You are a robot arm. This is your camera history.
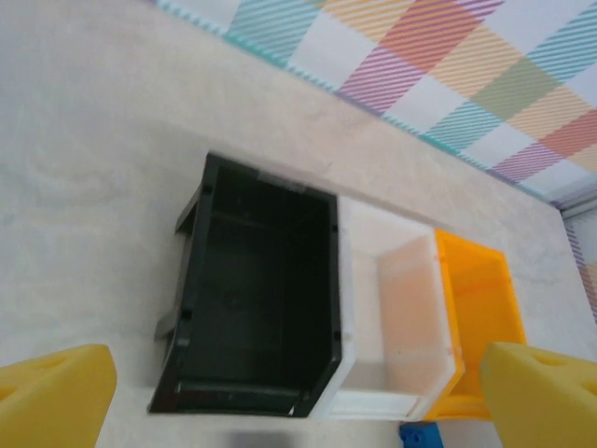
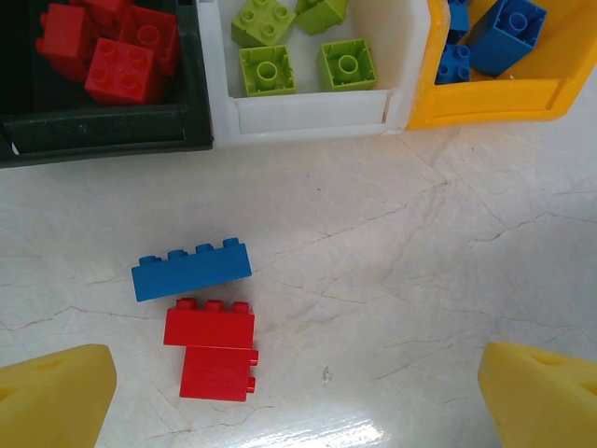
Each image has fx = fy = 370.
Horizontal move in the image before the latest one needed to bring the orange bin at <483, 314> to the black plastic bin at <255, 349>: left.
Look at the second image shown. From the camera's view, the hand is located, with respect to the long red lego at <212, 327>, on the right.
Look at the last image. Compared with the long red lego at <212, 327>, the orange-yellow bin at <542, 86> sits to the right in the photo.
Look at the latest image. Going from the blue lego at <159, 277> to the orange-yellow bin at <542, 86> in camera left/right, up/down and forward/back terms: 232 mm right, 117 mm up and 31 mm forward.
